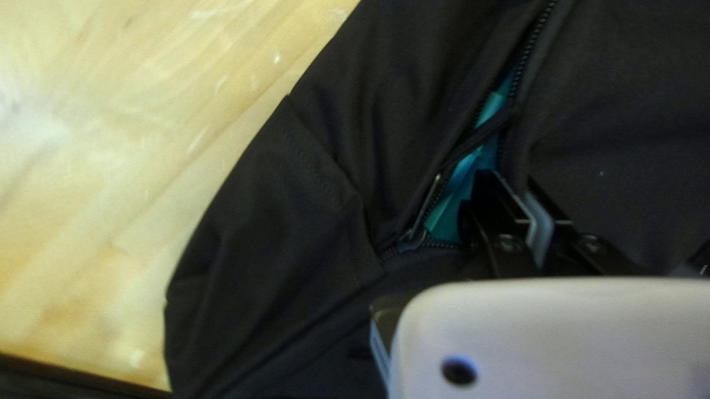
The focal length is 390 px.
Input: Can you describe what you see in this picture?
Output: A black fabric item with a partly open zipper showing a teal interior lies on a light wooden surface, with my gripper's black fingers close to the opening.
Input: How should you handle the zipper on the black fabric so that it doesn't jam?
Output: Hold the fabric taut and pull gently along the track.
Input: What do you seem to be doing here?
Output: Working at a zipped opening in black fabric.
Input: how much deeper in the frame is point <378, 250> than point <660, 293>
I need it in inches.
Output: About 4.2 in.
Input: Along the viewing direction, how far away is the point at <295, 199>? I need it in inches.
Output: Depth: 8.1 in.
